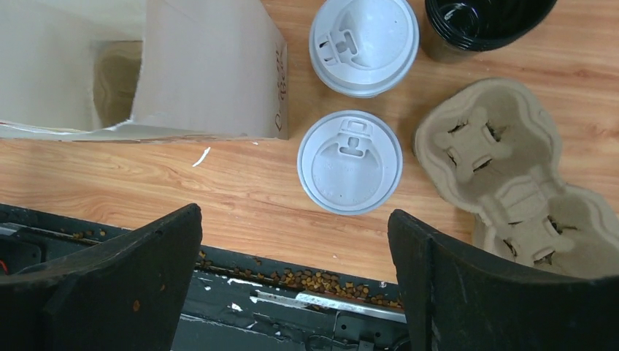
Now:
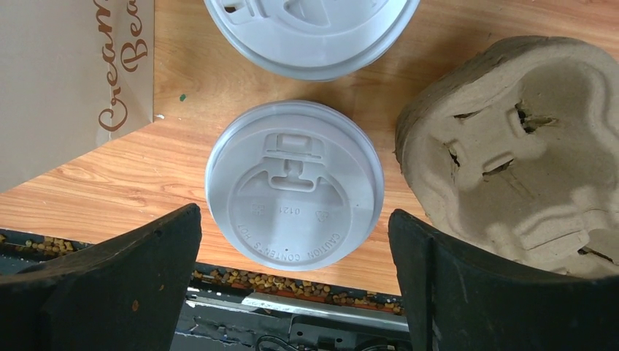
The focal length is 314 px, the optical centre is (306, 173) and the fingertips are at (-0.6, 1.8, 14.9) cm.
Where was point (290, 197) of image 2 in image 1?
[348, 160]
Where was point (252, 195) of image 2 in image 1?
[326, 157]
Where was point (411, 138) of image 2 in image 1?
[419, 133]
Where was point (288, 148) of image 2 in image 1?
[353, 128]
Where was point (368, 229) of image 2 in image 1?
[391, 186]
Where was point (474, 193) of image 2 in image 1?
[469, 183]
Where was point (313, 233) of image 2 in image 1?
[358, 185]
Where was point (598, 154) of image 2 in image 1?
[537, 143]
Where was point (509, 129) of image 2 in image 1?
[484, 138]
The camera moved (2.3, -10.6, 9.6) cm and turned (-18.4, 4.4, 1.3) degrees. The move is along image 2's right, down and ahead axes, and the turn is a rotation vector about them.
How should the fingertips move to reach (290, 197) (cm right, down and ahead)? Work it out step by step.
In image 1: (348, 160)
Lens distortion: small
Corrected for the turn = (348, 160) rotated by (18.4, -4.4, -1.3) degrees = (324, 54)
Disparity in y = 54 - 197 = -143 px
Pixels from centre = 54 - 173 = -119 px
Depth = (focal length * move down - pixels from centre * move ahead) / disparity = (314 * (-10.6) - (-119) * 9.6) / (-143) = (-3328.4 - (-1142.4)) / (-143) = -2186 / (-143) = 15.3 cm
Right of the camera = (x - centre x) * depth / focal length = (290 - 306) * 15.3 / 314 = -0.8 cm
Down from the camera = (y - centre y) * depth / focal length = (197 - 173) * 15.3 / 314 = 1.2 cm
Offset = (right, down, depth) - fingertips = (-0.8, 1.2, 15.3) - (-0.6, 1.8, 14.9) = (-0.2, -0.6, 0.4) cm
Between the fingers? maybe
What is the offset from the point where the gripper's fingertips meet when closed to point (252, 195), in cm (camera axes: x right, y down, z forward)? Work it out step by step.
In image 1: (326, 157)
Lens distortion: small
Corrected for the turn = (326, 157) rotated by (18.4, -4.4, -1.3) degrees = (301, 50)
Disparity in y = 50 - 195 = -145 px
Pixels from centre = 50 - 173 = -123 px
Depth = (focal length * move down - pixels from centre * move ahead) / disparity = (314 * (-10.6) - (-123) * 9.6) / (-145) = (-3328.4 - (-1180.8)) / (-145) = -2147.6 / (-145) = 14.8 cm
Right of the camera = (x - centre x) * depth / focal length = (252 - 306) * 14.8 / 314 = -2.5 cm
Down from the camera = (y - centre y) * depth / focal length = (195 - 173) * 14.8 / 314 = 1.0 cm
Offset = (right, down, depth) - fingertips = (-2.5, 1.0, 14.8) - (-0.6, 1.8, 14.9) = (-1.9, -0.8, -0.1) cm
Between the fingers? maybe
